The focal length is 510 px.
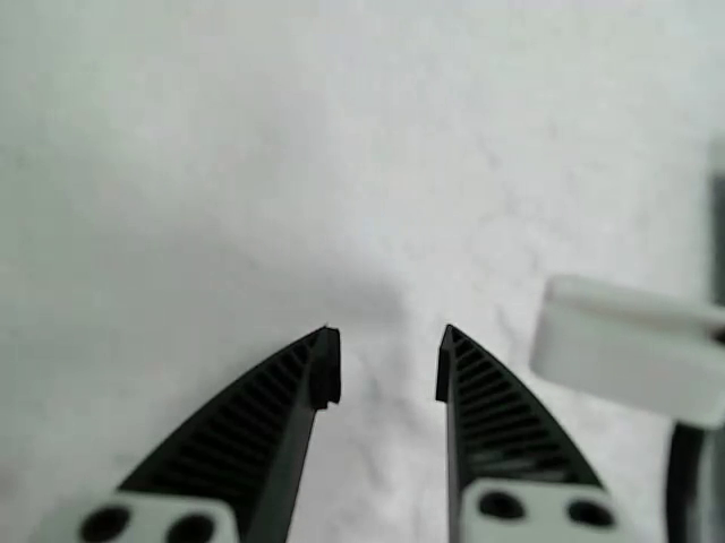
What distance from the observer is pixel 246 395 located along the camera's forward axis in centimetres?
10.1

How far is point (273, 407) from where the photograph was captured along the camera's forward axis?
3.95 inches

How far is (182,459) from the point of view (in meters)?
0.085

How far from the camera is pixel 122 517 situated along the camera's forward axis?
0.073 meters

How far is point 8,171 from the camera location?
0.141 m

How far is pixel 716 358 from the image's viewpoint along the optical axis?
0.466 ft

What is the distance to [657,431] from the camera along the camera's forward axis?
0.523 feet

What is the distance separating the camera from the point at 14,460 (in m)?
0.154

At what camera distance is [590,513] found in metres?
0.079
